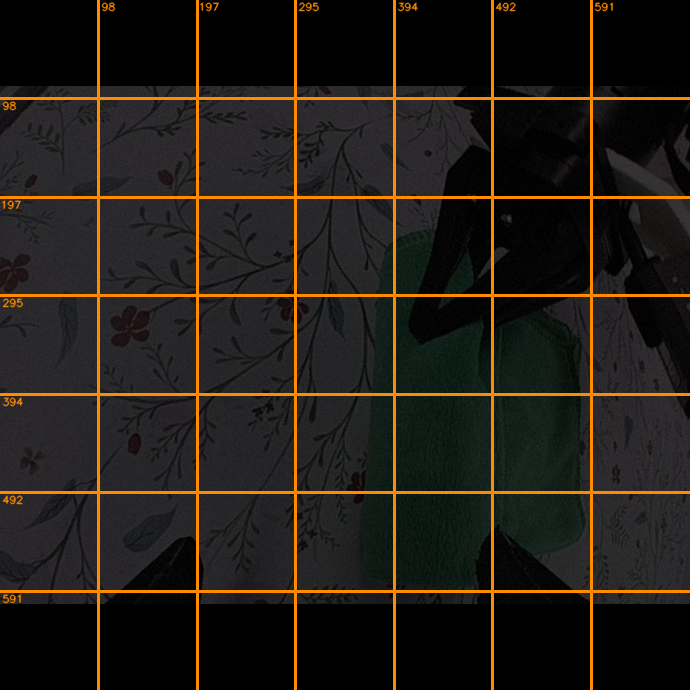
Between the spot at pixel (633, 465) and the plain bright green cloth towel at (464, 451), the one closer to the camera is the plain bright green cloth towel at (464, 451).
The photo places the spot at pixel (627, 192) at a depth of 5 inches.
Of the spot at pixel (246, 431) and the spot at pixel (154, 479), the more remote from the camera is the spot at pixel (246, 431).
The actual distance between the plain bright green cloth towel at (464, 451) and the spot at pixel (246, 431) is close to 3 inches.
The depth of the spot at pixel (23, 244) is 5 inches.
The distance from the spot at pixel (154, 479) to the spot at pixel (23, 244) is 5 inches.
